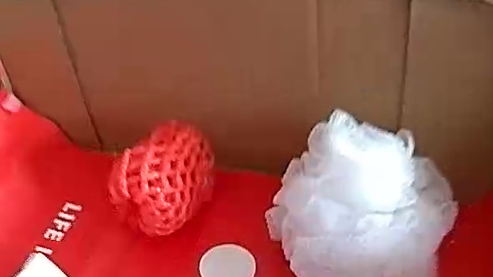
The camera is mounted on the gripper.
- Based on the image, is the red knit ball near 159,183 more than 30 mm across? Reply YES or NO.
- YES.
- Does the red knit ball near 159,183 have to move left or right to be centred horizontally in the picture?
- Right.
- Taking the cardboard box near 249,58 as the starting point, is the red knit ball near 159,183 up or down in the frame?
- Down.
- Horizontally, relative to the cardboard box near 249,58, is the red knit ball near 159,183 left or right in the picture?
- Left.
